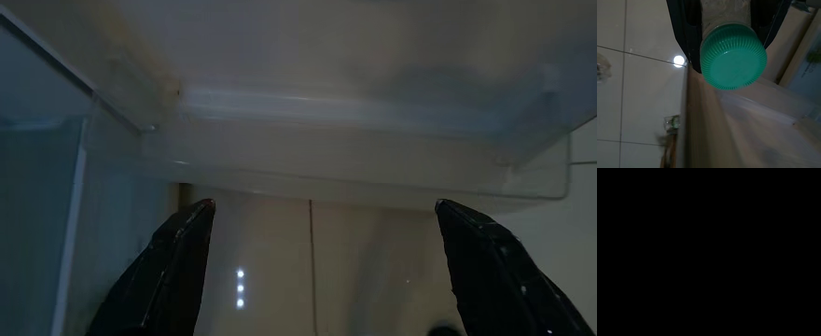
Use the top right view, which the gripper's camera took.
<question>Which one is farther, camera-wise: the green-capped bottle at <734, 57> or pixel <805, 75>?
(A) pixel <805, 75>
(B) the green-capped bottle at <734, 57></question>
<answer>A</answer>
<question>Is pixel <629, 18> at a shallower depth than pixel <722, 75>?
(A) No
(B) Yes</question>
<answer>A</answer>
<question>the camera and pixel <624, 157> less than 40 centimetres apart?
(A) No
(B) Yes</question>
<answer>A</answer>
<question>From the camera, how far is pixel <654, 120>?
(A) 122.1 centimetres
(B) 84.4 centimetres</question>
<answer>B</answer>
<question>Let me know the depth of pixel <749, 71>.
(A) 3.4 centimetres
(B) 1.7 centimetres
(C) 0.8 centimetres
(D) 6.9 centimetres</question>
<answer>D</answer>
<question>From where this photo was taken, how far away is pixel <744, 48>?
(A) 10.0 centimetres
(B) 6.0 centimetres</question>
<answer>B</answer>
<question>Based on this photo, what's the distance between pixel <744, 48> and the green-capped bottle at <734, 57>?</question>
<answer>0.6 centimetres</answer>
